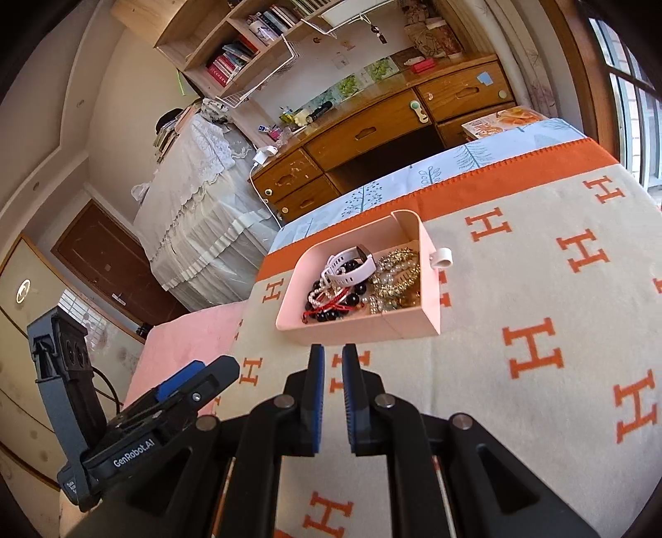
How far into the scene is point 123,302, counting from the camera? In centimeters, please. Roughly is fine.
230 centimeters
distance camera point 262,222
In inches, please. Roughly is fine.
49 inches
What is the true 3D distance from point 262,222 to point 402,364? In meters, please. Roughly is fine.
1.19 meters
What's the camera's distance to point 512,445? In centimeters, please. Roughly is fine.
11 centimeters
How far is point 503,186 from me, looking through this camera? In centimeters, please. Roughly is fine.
25 centimeters
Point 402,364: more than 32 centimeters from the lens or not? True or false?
false
